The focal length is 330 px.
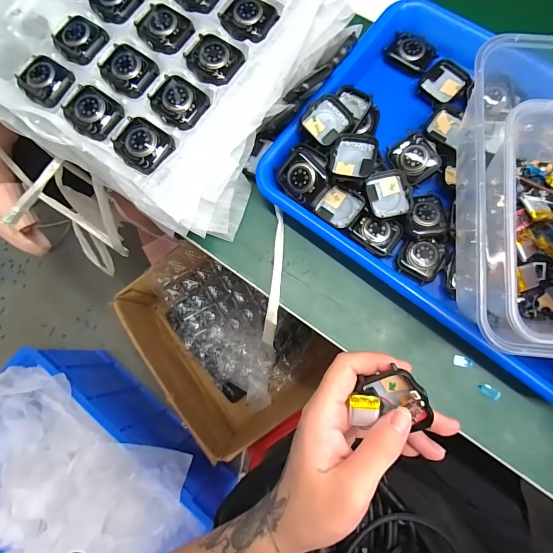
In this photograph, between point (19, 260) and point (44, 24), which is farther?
point (19, 260)

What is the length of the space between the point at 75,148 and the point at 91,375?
734mm

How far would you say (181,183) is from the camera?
275 millimetres

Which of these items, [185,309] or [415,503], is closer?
[415,503]

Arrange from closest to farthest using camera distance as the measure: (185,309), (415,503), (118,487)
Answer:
(415,503), (118,487), (185,309)

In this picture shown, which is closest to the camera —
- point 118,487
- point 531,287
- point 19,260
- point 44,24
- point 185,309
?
point 531,287

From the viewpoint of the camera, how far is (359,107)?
30.9 cm

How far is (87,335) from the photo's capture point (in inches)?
41.69

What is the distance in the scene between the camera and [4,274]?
3.616 ft

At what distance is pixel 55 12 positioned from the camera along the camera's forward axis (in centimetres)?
30.1

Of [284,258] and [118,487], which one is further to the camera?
[118,487]

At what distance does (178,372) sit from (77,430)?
276 millimetres

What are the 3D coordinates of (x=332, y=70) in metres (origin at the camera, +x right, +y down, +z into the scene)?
(0.052, -0.191, 0.310)

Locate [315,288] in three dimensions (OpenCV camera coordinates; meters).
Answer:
(0.036, 0.011, 0.310)

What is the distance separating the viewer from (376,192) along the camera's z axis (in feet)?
0.990

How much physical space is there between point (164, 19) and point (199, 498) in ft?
2.795

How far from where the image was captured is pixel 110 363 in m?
1.009

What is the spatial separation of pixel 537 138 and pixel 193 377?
3.062 ft

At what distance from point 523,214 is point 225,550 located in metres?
0.338

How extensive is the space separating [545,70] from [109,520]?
3.074ft

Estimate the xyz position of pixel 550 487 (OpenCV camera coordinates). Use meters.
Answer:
(0.218, 0.168, 0.266)

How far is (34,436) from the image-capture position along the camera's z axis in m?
0.807

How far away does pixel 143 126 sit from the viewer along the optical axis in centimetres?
27.1
